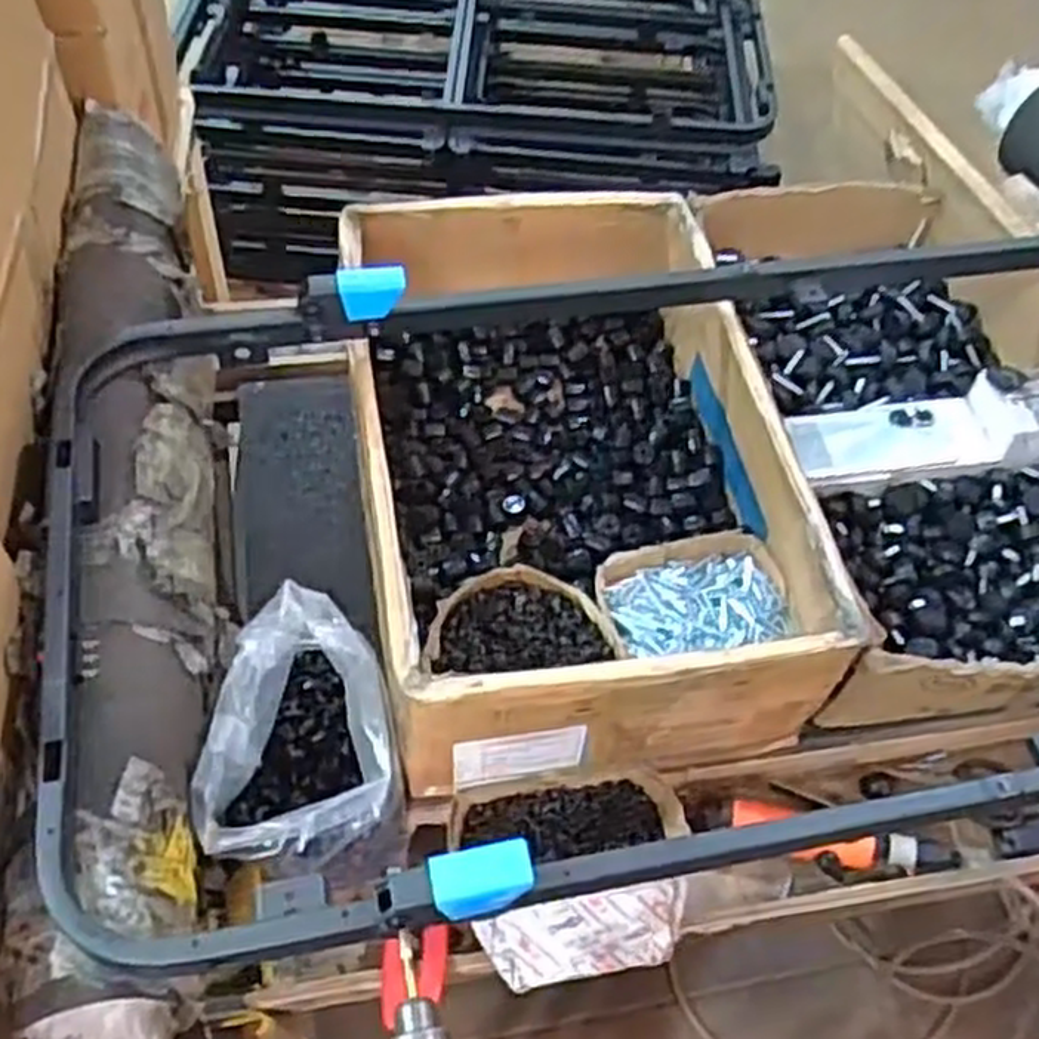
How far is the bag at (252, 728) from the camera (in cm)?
77.6
